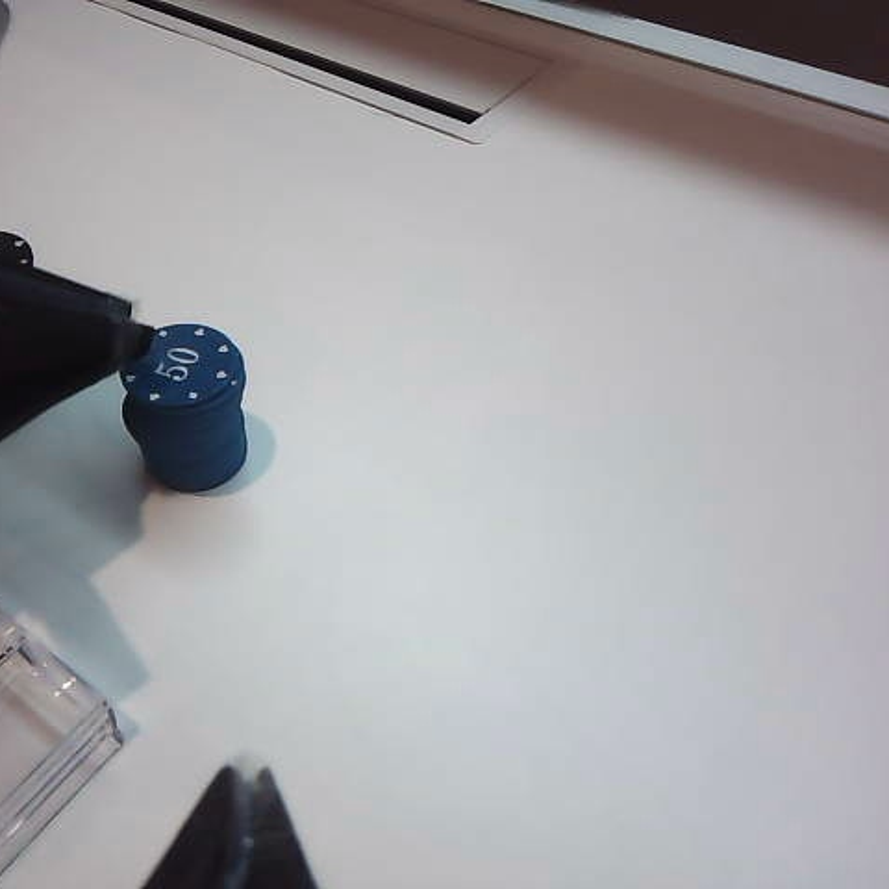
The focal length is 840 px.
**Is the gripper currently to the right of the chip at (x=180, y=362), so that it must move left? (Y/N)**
Y.

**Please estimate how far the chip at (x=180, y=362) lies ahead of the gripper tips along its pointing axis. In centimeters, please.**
18.8 centimeters along the approach axis.

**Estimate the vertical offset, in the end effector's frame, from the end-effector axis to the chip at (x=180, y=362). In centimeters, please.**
It's 4.1 centimeters down.

